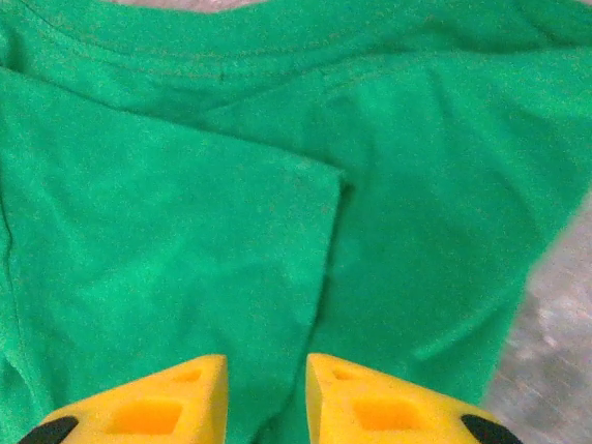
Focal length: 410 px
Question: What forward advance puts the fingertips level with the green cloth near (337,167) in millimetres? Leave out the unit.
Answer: 58

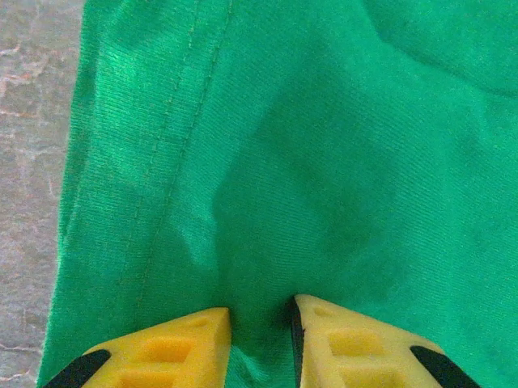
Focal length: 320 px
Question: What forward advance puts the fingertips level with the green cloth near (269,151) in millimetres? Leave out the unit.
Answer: 9

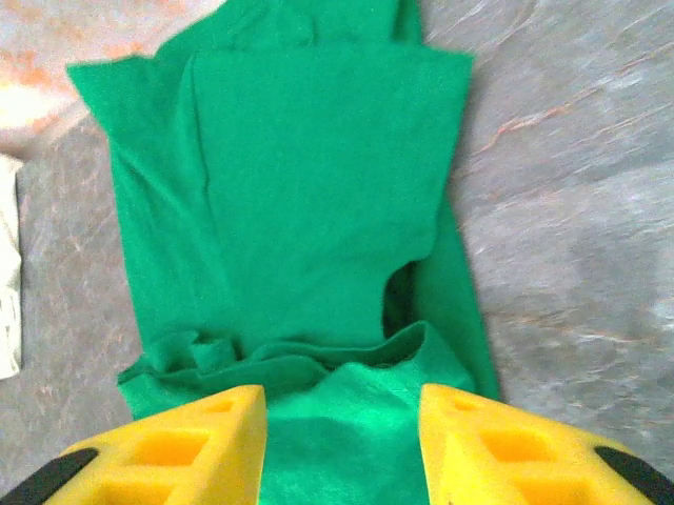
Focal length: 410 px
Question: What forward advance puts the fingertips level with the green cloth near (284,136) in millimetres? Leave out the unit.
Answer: 157

